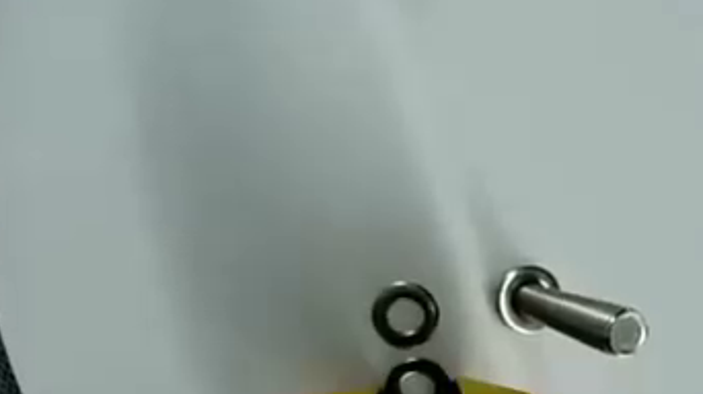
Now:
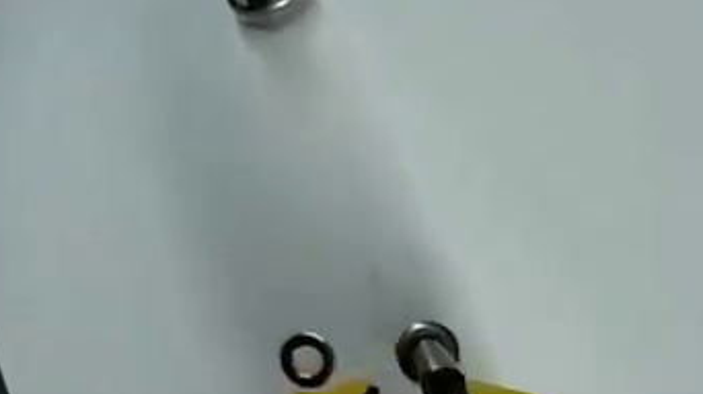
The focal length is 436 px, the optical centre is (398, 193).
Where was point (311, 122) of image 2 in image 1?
[433, 40]
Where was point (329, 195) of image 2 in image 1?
[451, 126]
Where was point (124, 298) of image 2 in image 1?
[170, 225]
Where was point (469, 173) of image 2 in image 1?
[596, 126]
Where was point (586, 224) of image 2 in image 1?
[691, 199]
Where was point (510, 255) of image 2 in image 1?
[626, 219]
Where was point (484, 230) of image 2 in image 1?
[605, 189]
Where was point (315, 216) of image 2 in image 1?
[432, 147]
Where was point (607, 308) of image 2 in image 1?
[698, 286]
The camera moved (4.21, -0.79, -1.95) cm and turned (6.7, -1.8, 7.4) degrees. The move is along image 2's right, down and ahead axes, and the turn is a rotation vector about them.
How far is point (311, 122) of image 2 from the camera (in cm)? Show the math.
Same point in image 1: (433, 40)
Lens distortion: too large to triangulate
Estimated depth ≈ 15.7 cm
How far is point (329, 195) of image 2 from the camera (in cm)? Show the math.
Same point in image 1: (451, 126)
Lens distortion: small
Without the rotation = (451, 126) rotated by (-6.7, 1.8, -7.4) degrees = (458, 170)
Parallax in x = 458 − 329 = 129 px
Pixels from centre = 458 − 398 = 60 px
Depth = (focal length × move right − pixels from centre × move ahead) ÷ parallax = (436 × 4.21 − 60 × (-1.95)) ÷ 129 = (1835.56 − (-117)) ÷ 129 = 1952.56 ÷ 129 = 15.1 cm
